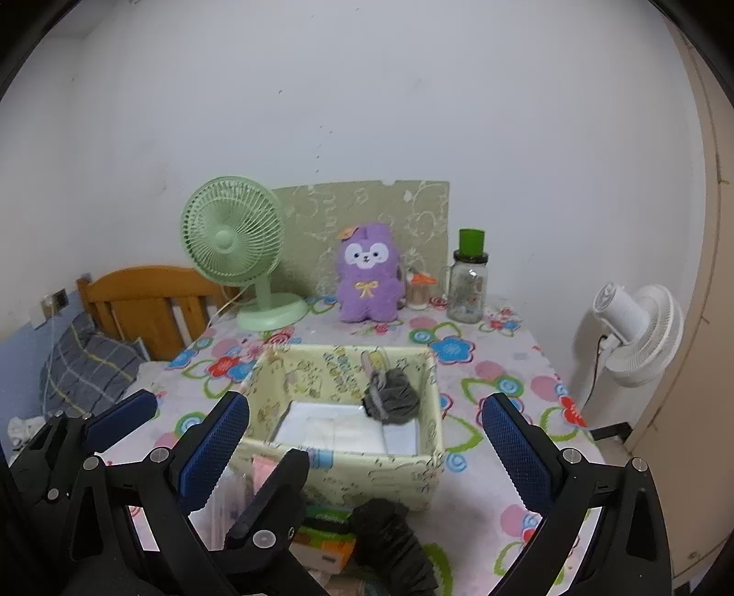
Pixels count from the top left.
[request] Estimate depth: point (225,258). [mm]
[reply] Its depth is about 468 millimetres.
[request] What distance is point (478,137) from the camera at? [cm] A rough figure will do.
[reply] Point (478,137) sits about 52 centimetres away.
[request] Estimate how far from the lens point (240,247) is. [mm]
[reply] 462 millimetres or so.
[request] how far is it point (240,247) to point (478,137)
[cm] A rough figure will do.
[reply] Best guess: 56 centimetres.
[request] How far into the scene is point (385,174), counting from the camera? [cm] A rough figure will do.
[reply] Maybe 59 centimetres.
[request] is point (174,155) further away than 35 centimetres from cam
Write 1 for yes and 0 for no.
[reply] 1
